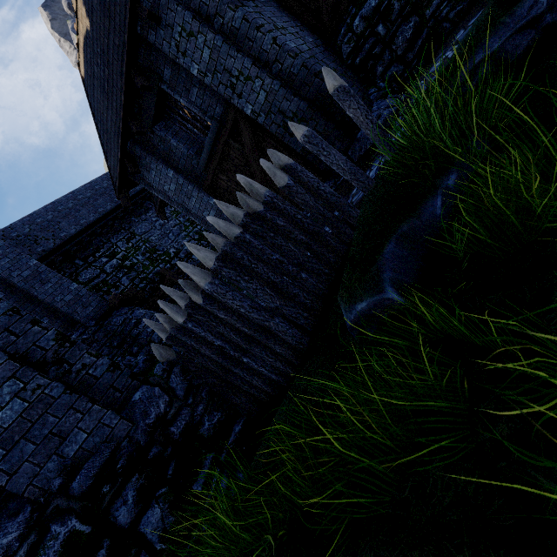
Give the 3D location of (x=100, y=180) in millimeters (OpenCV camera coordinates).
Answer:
(-12741, -7009, 19938)

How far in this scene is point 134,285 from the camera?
57.7ft

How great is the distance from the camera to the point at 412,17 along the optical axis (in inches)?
256

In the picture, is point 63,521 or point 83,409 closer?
point 63,521

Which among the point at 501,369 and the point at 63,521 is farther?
the point at 63,521

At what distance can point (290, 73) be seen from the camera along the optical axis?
6.11 metres

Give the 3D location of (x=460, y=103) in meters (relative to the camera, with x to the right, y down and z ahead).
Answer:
(1.68, -1.62, 2.57)

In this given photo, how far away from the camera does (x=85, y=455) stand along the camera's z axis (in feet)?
10.5

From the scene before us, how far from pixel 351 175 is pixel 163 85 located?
5956 mm

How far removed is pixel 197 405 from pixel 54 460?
1654 millimetres

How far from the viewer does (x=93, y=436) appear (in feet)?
10.9

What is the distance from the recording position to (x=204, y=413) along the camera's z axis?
4.10m

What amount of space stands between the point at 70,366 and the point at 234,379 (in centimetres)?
222

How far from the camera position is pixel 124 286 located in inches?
679

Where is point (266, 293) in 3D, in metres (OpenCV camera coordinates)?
(-0.16, 0.20, 3.73)

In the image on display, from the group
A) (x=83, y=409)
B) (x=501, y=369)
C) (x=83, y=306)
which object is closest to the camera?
(x=501, y=369)

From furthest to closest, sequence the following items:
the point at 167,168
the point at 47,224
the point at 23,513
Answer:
the point at 47,224
the point at 167,168
the point at 23,513

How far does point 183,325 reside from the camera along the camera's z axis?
158 inches

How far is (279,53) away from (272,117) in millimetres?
1208

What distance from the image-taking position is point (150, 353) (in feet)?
30.4

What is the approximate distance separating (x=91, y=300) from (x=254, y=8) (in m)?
9.71

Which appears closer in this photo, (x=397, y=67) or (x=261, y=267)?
(x=261, y=267)

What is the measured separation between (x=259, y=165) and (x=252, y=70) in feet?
7.02
